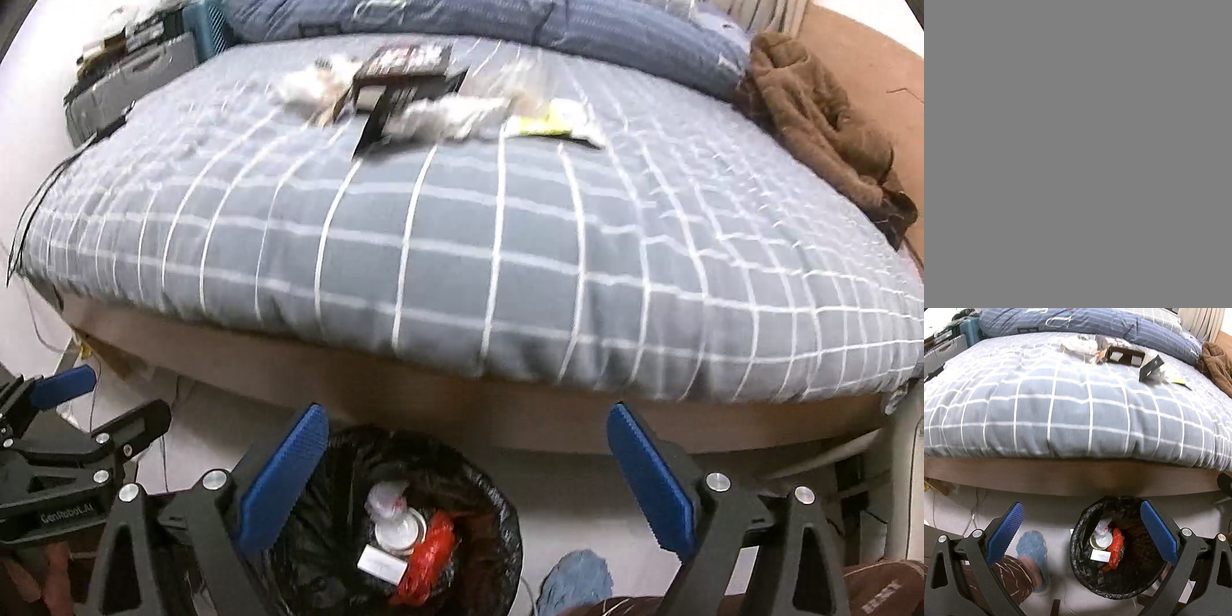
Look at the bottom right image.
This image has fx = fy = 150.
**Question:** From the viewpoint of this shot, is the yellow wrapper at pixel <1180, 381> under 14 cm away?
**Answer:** no

